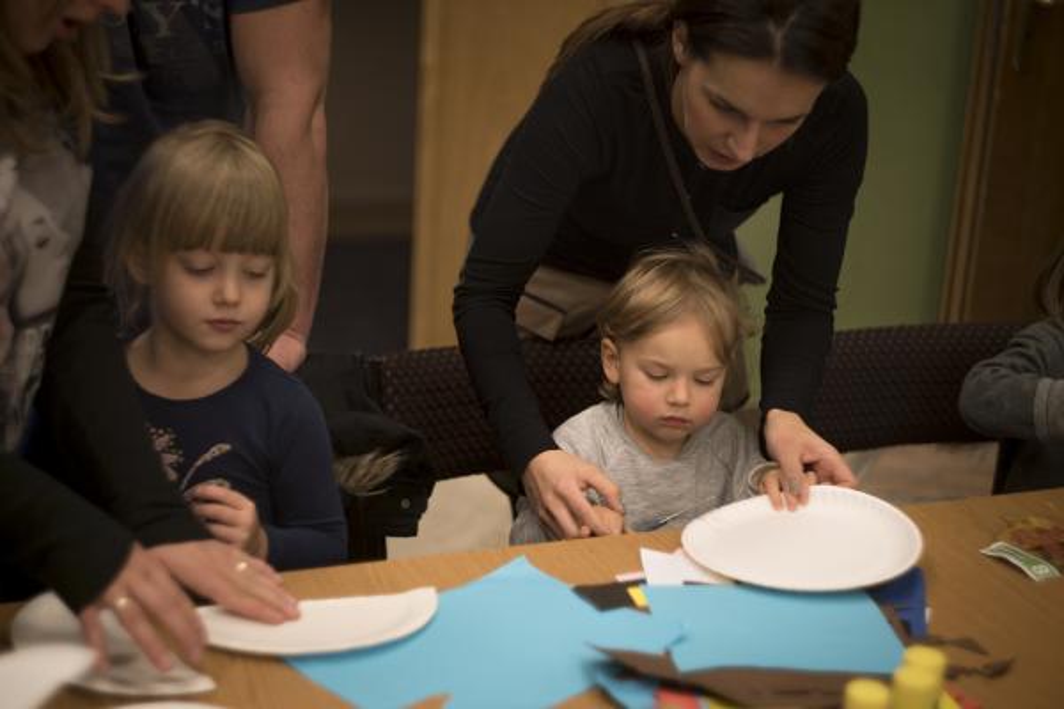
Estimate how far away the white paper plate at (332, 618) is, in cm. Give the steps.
Edge pixels: (205, 631), (437, 610)
True span: about 20.1 cm
Span in pixels = sqrt((437 - 205)^2 + (631 - 610)^2) = 233 px
Focal length: about 2330 px
Depth = focal length * true span / span in pixels = 2330 * 20.1 / 233 = 201.0 cm
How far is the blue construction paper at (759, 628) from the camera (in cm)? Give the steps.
Edge pixels: (653, 615), (887, 618)
True span: about 20.7 cm
Span in pixels = sqrt((887 - 653)^2 + (618 - 615)^2) = 234 px
Depth = focal length * true span / span in pixels = 2330 * 20.7 / 234 = 206.1 cm
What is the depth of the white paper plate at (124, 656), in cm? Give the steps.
Edge pixels: (31, 598), (191, 695)
True span: about 15.5 cm
Span in pixels = sqrt((191 - 31)^2 + (695 - 598)^2) = 187 px
Depth = focal length * true span / span in pixels = 2330 * 15.5 / 187 = 193.1 cm
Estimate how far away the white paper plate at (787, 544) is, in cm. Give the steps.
Edge pixels: (680, 538), (923, 538)
True span: about 22.9 cm
Span in pixels = 923 - 680 = 243 px
Depth = focal length * true span / span in pixels = 2330 * 22.9 / 243 = 219.6 cm
